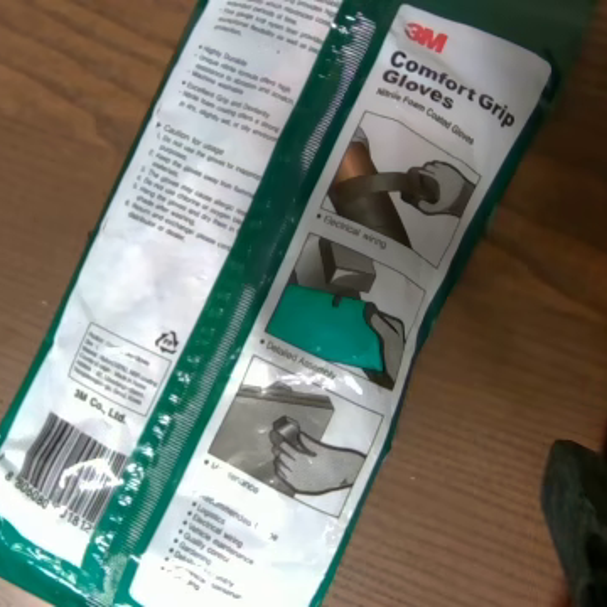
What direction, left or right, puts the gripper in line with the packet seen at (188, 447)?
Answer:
left
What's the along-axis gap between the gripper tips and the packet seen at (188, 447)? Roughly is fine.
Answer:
3 in
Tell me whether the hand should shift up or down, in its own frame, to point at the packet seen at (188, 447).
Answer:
down
